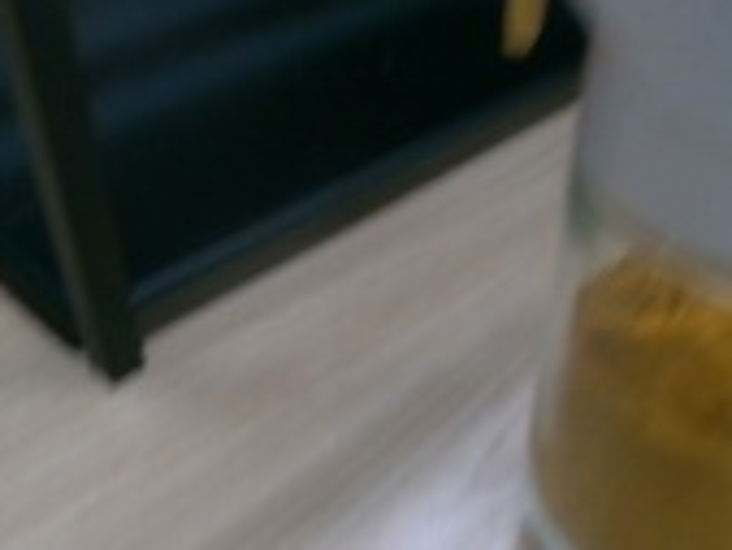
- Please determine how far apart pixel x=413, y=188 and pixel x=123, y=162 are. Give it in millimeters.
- It's about 101 millimeters.
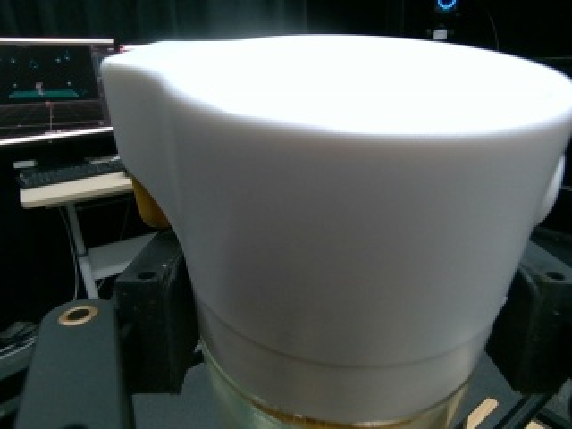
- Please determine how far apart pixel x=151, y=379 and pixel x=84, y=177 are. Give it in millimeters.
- It's about 1730 millimeters.
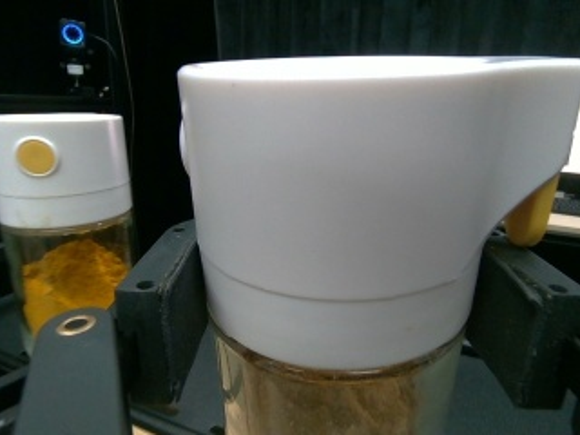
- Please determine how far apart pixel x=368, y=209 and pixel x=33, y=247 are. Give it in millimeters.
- It's about 165 millimeters.
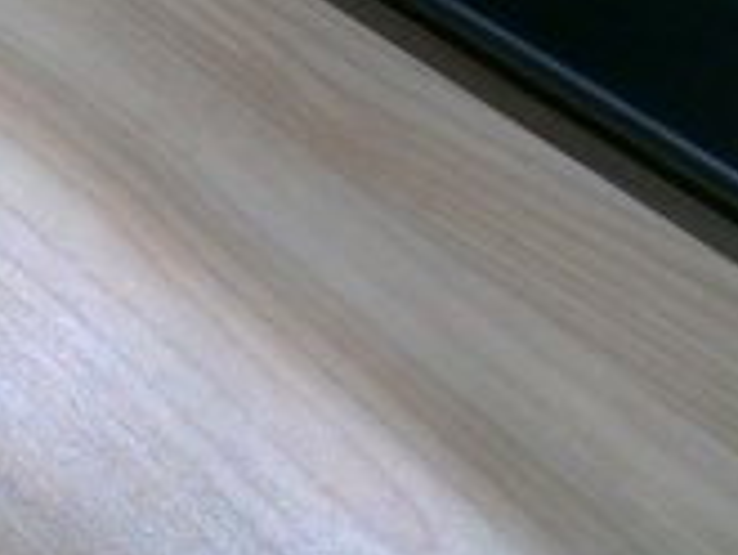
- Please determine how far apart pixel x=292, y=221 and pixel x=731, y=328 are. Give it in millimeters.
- It's about 110 millimeters.
